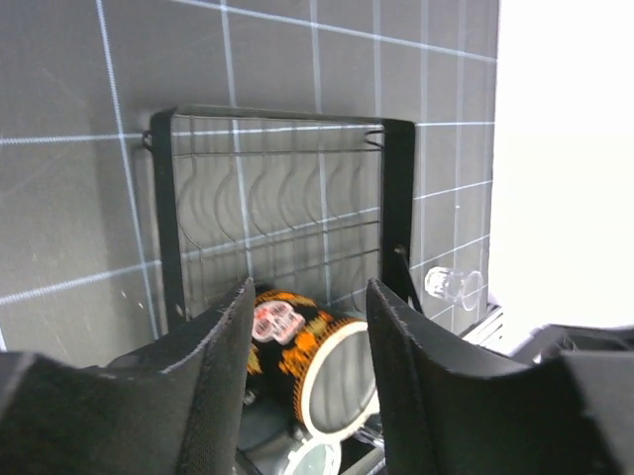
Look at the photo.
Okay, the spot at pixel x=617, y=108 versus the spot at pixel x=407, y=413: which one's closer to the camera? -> Of the two, the spot at pixel x=617, y=108 and the spot at pixel x=407, y=413, the one nearest the camera is the spot at pixel x=407, y=413.
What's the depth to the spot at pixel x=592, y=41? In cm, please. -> The spot at pixel x=592, y=41 sits 64.8 centimetres from the camera.
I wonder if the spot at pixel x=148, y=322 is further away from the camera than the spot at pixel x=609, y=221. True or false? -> False
